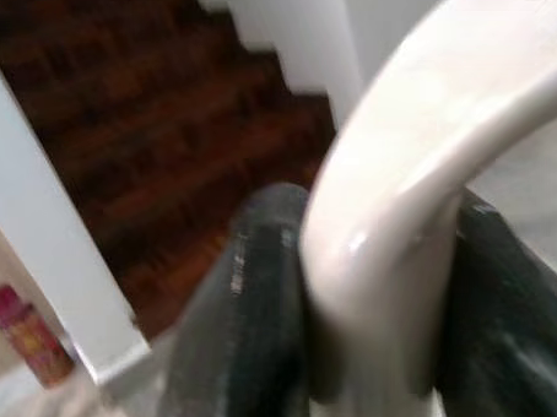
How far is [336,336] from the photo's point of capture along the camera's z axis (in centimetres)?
6.5

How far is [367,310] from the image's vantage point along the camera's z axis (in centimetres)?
6.2

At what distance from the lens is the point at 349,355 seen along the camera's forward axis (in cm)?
6.6

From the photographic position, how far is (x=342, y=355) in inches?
2.61
